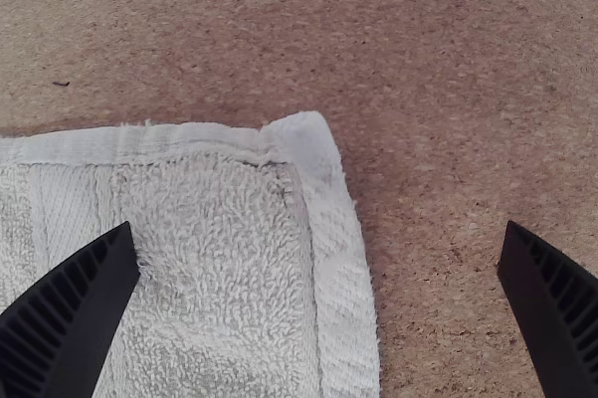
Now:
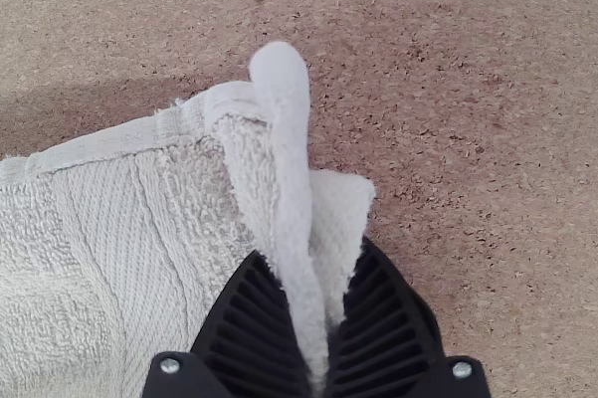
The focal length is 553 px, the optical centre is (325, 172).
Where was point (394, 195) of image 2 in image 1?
[436, 389]
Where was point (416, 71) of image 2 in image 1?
[456, 275]
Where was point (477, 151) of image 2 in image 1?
[511, 342]
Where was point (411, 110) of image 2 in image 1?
[451, 314]
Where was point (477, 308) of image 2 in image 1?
out of view
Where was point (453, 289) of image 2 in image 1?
out of view
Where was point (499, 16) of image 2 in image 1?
[536, 207]
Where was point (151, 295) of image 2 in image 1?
out of view
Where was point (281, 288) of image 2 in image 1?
out of view
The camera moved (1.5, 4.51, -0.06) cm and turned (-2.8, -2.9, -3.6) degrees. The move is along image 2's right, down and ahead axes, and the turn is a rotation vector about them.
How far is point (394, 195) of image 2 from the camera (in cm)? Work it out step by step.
Match in image 1: (436, 389)
Lens distortion: too large to triangulate
Depth ≈ 12.8 cm
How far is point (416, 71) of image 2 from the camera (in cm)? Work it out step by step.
Match in image 1: (456, 275)
Lens distortion: small
With the camera's turn undone = (456, 275) rotated by (2.8, 2.9, 3.6) degrees = (479, 257)
Shift in y = 257 - 71 = 186 px
Pixels from centre = 257 - 172 = 85 px
Depth = (focal length * move down - pixels from centre * move ahead) / shift = (553 * 4.51 - 85 * (-0.06)) / 186 = (2494.03 - (-5.1)) / 186 = 2499.13 / 186 = 13.4 cm
